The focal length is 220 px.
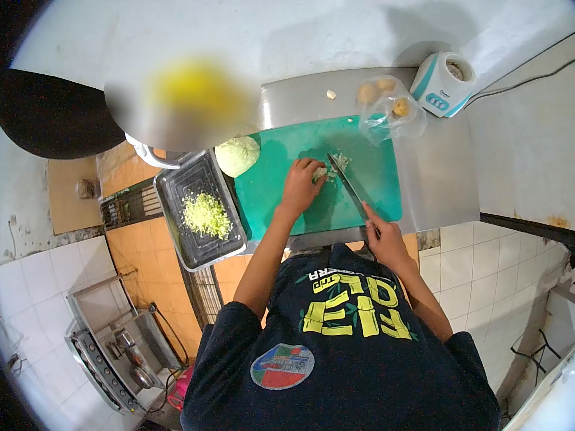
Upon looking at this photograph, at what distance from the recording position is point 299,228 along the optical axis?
0.60 metres

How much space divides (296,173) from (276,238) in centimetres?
15.4

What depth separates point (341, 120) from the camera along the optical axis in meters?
0.54

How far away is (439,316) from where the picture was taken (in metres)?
0.35

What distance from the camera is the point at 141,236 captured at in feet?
5.45

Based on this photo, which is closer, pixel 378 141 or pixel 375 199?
pixel 378 141

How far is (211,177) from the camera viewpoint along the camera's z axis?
0.64 metres

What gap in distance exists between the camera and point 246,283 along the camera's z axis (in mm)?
419

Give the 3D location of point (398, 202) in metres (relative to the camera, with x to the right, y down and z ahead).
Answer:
(0.291, -0.035, 0.530)

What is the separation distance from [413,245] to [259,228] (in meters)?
1.10

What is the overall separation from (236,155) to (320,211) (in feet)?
0.86

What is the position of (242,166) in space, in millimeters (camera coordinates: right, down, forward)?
(-122, -130, 572)

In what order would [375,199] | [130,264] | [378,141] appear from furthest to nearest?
[130,264] > [375,199] > [378,141]

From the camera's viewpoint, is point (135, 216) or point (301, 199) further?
point (135, 216)

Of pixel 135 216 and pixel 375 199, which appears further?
pixel 135 216

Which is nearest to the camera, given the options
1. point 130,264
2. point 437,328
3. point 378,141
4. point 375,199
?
point 437,328

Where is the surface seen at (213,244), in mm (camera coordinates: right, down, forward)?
(-233, 90, 660)

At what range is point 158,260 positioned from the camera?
5.392 ft

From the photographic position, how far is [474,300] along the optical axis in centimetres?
118.7

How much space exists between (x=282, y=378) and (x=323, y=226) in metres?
0.43

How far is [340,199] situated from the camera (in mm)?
565

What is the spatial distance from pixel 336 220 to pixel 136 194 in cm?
193.8

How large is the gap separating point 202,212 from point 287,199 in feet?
1.00
